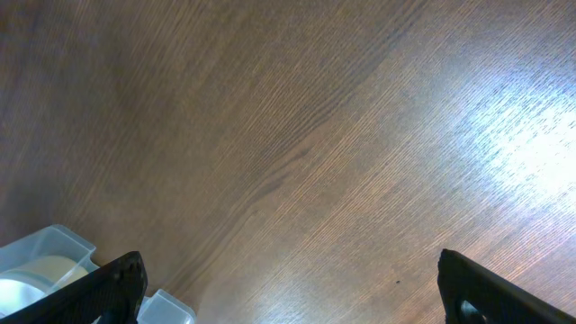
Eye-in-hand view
[INFO] gripper approach distance the container at (47, 255) (mm): 221
[INFO] lateral correction for the container at (47, 255) (mm; count right as positive): -315
